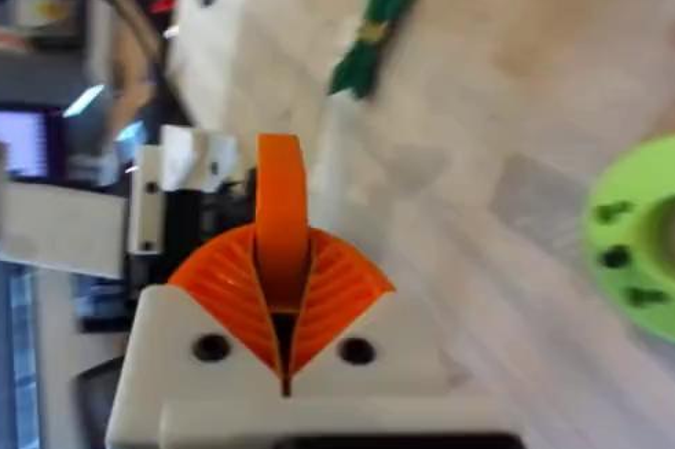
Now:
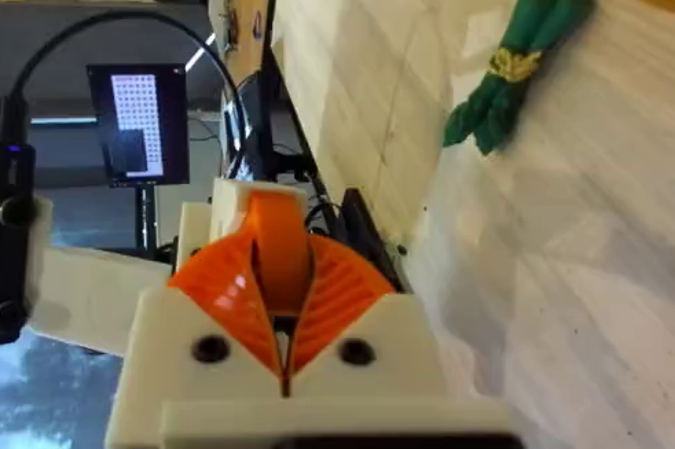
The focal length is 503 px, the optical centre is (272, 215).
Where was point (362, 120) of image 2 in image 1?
[260, 111]
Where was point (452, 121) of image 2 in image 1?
[331, 78]
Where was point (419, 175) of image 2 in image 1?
[310, 138]
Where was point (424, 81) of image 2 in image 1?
[310, 67]
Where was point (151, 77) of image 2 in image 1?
[35, 116]
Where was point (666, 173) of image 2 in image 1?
[463, 80]
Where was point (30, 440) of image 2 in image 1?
out of view
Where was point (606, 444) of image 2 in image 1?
[446, 271]
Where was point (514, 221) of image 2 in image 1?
[380, 145]
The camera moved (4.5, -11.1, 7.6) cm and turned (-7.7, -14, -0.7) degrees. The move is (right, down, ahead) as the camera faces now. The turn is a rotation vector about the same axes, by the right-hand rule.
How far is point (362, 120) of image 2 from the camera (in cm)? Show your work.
Match in image 1: (260, 111)
Lens distortion: small
Without the rotation = (260, 111) rotated by (7.7, 14, 0.7) degrees = (389, 35)
Shift in y = 35 − 120 = -85 px
Pixels from centre = 35 − 215 = -180 px
Depth = (focal length × move down − pixels from centre × move ahead) ÷ shift = (503 × (-11.1) − (-180) × 7.6) ÷ (-85) = (-5583.3 − (-1368)) ÷ (-85) = -4215.3 ÷ (-85) = 49.6 cm
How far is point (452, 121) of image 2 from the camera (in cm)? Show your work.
Match in image 1: (331, 78)
Lens distortion: small
Without the rotation = (331, 78) rotated by (7.7, 14, 0.7) degrees = (471, -8)
Shift in y = -8 − 121 = -129 px
Pixels from centre = -8 − 215 = -223 px
Depth = (focal length × move down − pixels from centre × move ahead) ÷ shift = (503 × (-11.1) − (-223) × 7.6) ÷ (-129) = (-5583.3 − (-1694.8)) ÷ (-129) = -3888.5 ÷ (-129) = 30.1 cm
